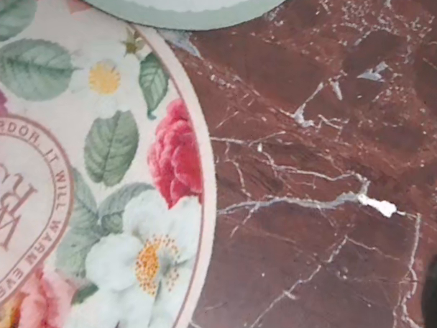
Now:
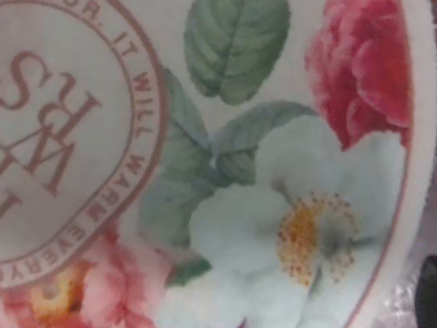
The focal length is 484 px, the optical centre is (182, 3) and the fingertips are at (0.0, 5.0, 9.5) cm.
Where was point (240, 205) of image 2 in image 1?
[114, 247]
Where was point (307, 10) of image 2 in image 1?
[147, 132]
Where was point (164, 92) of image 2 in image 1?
[73, 181]
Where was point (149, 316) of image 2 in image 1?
[60, 327]
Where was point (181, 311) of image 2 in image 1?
[80, 321]
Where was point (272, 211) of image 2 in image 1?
[132, 248]
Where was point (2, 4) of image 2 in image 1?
out of view
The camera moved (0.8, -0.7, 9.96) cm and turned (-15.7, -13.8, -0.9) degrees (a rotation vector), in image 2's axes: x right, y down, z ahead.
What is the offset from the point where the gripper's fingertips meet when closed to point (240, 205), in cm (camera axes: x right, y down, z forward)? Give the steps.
In image 1: (114, 247)
Lens distortion: small, but non-square pixels can throw off triangulation
Depth ~ 10.5 cm
Right of the camera ~ 1.3 cm
Down from the camera ~ 4.1 cm
Offset = (right, down, depth) - fingertips = (1.3, 4.1, 10.5) - (0.0, 5.0, 9.5) = (1.3, -0.9, 1.0) cm
Is that point where the fingertips would close? maybe
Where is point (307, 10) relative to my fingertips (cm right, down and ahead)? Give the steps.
In image 1: (147, 132)
Lens distortion: small
Without the rotation = (147, 132) rotated by (15.7, 13.8, 0.9) degrees = (263, -3)
Parallax in x = 263 - 307 = -44 px
Pixels from centre = 263 - 182 = 81 px
Depth = (focal length * move right - pixels from centre * move ahead) / parallax = (484 * 0.8 - 81 * 9.96) / (-44) = (387.2 - 806.76) / (-44) = -419.56 / (-44) = 9.5 cm
Right of the camera = (x - centre x) * depth / focal length = (307 - 182) * 9.5 / 484 = 2.5 cm
Down from the camera = (y - centre y) * depth / focal length = (10 - 3) * 9.5 / 484 = 0.1 cm
Offset = (right, down, depth) - fingertips = (2.5, 0.1, 9.5) - (0.0, 5.0, 9.5) = (2.5, -4.9, 0.0) cm
Is that point where the fingertips would close? no
